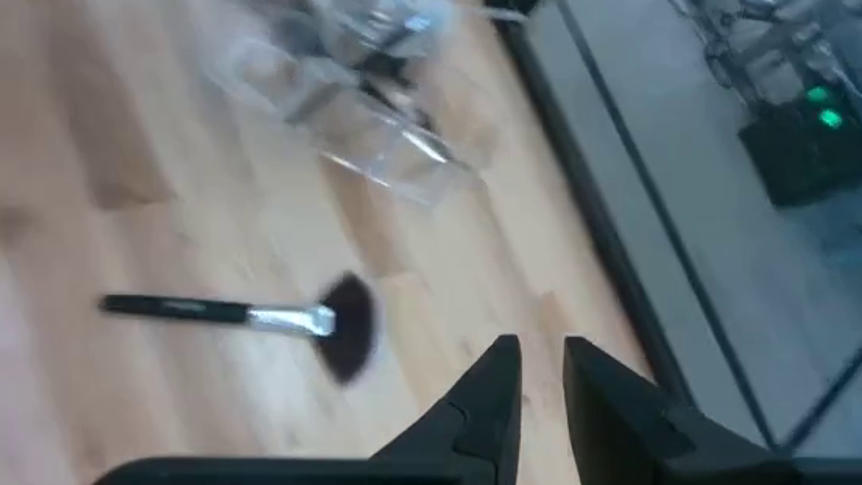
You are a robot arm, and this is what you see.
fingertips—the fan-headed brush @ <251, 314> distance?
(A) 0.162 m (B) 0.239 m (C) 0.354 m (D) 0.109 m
(B) 0.239 m
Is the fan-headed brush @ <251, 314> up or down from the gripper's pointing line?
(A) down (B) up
(A) down
